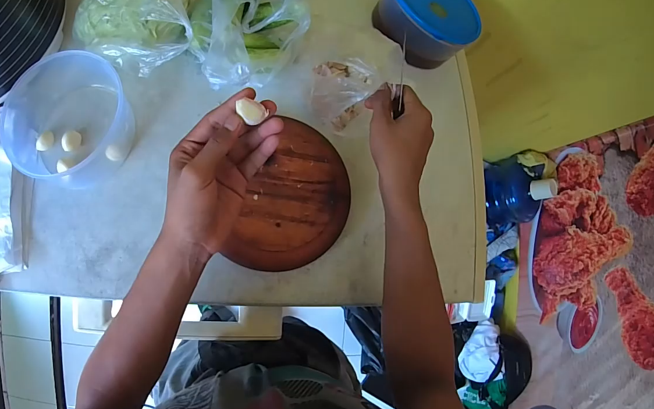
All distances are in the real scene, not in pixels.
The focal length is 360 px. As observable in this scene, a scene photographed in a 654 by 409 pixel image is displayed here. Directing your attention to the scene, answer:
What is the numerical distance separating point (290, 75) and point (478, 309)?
1.367m

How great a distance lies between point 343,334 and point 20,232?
3.997ft

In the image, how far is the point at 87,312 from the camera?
366mm

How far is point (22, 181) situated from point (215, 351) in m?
0.352

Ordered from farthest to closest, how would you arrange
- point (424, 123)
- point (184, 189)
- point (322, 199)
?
point (322, 199) > point (424, 123) > point (184, 189)

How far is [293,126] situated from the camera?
435 millimetres

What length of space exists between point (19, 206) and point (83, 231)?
104 millimetres

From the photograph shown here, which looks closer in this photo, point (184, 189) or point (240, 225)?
point (184, 189)

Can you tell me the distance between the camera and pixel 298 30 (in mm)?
432

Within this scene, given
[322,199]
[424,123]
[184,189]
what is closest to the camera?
[184,189]

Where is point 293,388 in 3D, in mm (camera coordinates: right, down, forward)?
(-26, 172, 304)

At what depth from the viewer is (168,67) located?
417mm

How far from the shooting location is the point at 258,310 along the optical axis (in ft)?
1.445

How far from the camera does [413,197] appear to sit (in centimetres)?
36.0

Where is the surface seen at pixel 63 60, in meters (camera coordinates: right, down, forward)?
(-0.343, -0.217, 0.367)

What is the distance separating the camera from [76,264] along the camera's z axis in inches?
13.93

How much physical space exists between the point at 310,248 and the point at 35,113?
40.9 centimetres

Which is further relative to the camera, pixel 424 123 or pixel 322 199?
pixel 322 199

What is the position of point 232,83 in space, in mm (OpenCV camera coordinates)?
(-97, -135, 370)

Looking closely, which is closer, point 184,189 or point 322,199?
point 184,189

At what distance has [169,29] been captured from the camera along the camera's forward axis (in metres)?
0.369

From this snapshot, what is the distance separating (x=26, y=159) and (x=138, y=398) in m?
0.327

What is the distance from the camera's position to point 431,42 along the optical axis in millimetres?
494
